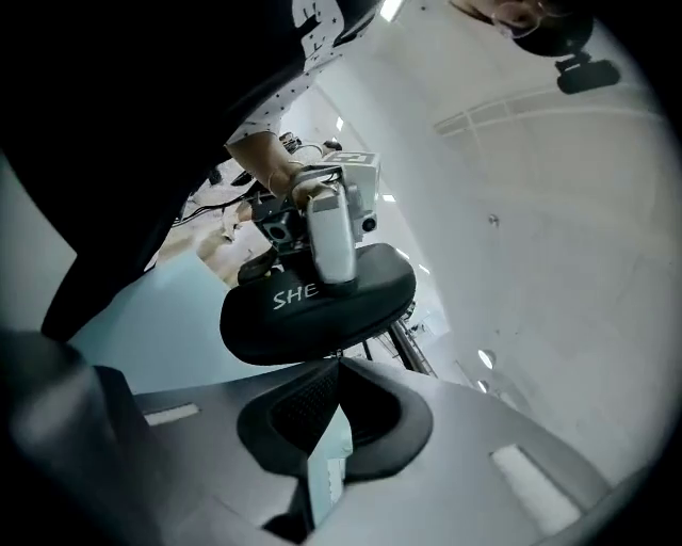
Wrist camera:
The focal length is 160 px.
depth from camera for point <425, 199>
Use meters. No need to be exact. roughly 2.6m
Tell me the distance from the camera to the point near <321, 304>. Use meters. No need to be exact. roughly 0.1m
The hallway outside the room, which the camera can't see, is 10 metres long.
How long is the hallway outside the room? The hallway outside the room is 10 metres long.
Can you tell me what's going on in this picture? A fisheye view shows a rounded black object with white lettering in front of a gripper, while a person's hand holds a grey and white device behind it in a bright room.
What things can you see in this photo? Black case-like object with white letters, handheld device, a person's arm, ceiling lights
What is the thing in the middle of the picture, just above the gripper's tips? A rounded black object, possibly a case
What's the depth of point <457, 285> in this frame (meters)? No need to be exact. roughly 3.4m
Point <412, 181> — depth (meters)? No need to be exact. roughly 2.5m
